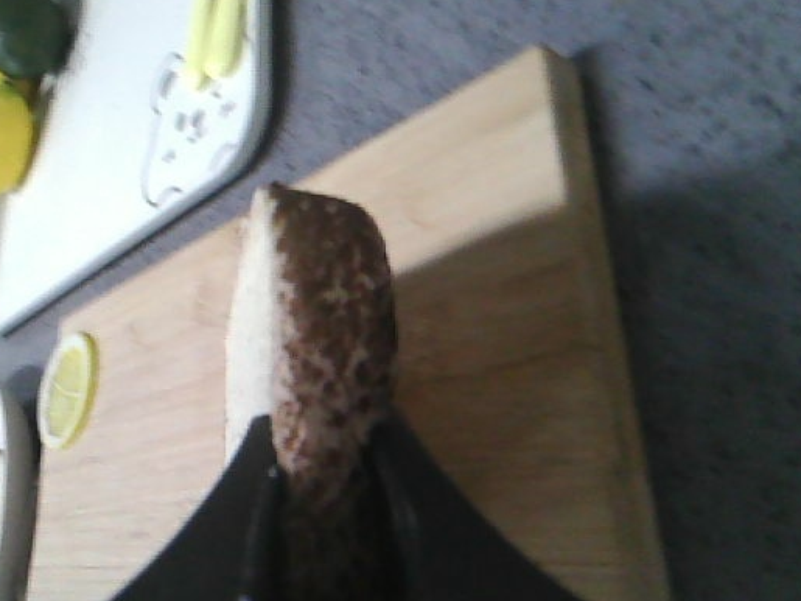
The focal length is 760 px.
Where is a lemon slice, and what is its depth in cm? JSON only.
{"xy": [66, 394], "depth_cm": 39.1}
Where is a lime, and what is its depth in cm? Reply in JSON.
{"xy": [20, 27], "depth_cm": 55.6}
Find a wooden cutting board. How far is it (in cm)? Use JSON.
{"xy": [476, 190], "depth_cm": 21.2}
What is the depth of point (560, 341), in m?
0.17
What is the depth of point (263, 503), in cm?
8.6
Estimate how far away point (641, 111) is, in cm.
19.6
